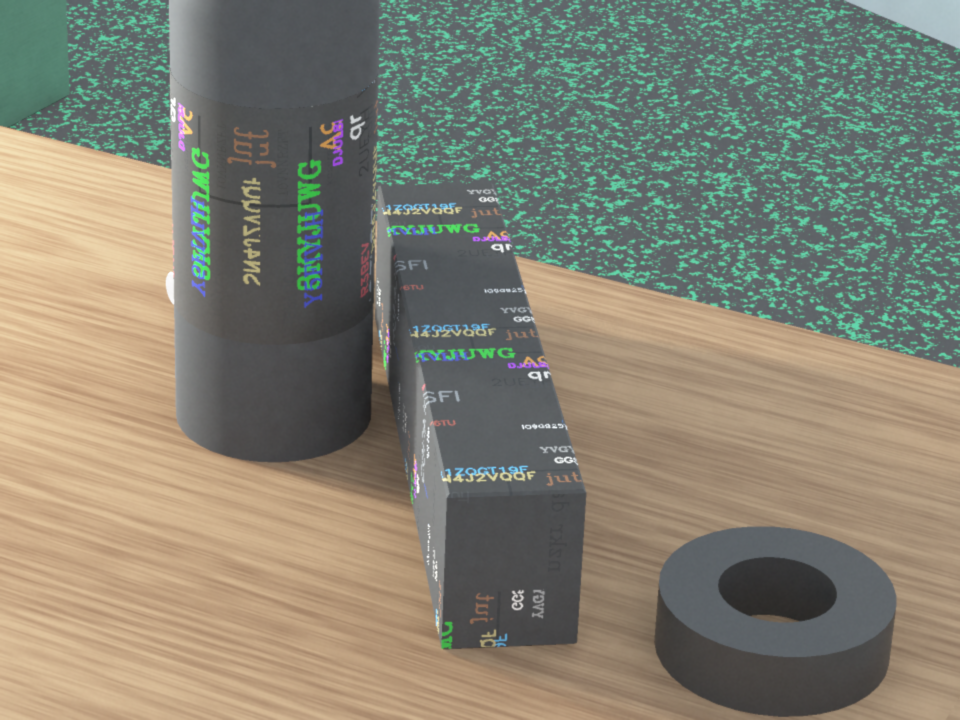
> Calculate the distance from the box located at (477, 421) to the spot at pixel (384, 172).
3.27 meters
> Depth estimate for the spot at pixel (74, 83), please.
4.28 meters
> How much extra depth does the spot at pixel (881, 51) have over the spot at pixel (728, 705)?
3.74 meters
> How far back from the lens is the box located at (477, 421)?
0.79 meters
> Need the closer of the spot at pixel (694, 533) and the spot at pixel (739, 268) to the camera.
the spot at pixel (694, 533)
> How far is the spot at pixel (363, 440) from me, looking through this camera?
0.88 meters
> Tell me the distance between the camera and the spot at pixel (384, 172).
4.05 meters
